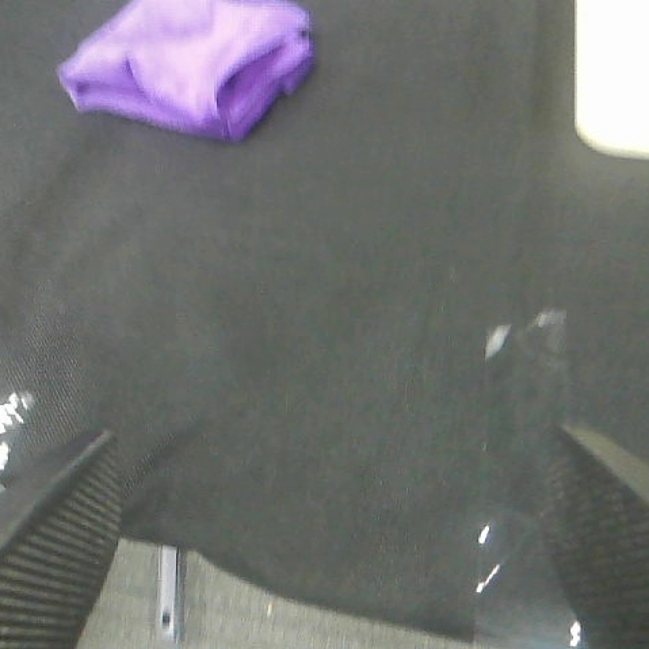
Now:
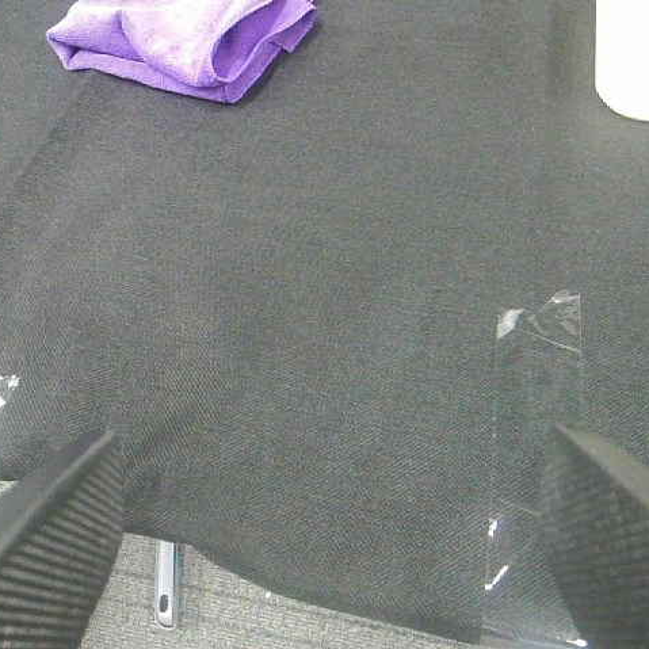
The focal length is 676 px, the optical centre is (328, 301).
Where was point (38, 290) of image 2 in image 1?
[51, 313]
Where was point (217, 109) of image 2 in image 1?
[220, 145]
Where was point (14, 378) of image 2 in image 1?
[29, 397]
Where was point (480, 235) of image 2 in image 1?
[469, 259]
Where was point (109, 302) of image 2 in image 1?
[118, 324]
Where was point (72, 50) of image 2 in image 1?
[83, 90]
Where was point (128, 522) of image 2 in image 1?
[134, 530]
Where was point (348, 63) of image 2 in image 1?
[344, 100]
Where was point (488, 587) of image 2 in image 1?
[480, 589]
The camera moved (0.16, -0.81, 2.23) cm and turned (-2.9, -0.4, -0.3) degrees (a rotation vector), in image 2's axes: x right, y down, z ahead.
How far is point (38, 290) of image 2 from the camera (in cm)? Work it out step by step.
Match in image 1: (51, 313)
Lens distortion: small
With the camera's turn undone = (51, 313) rotated by (2.9, 0.4, 0.3) degrees = (56, 277)
Shift in x = 56 - 38 = 18 px
Pixels from centre = 56 - 328 = -272 px
Depth = (focal length · move right - pixels from centre · move ahead) / shift = (676 · 0.16 - (-272) · 2.23) / 18 = (108.16 - (-606.56)) / 18 = 714.72 / 18 = 39.7 cm
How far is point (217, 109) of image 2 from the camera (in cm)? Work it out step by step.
Match in image 1: (220, 145)
Lens distortion: small
With the camera's turn undone = (220, 145) rotated by (2.9, 0.4, 0.3) degrees = (224, 108)
Shift in x = 224 - 217 = 7 px, too small to triangulate
Depth by eye ≈ 48.7 cm
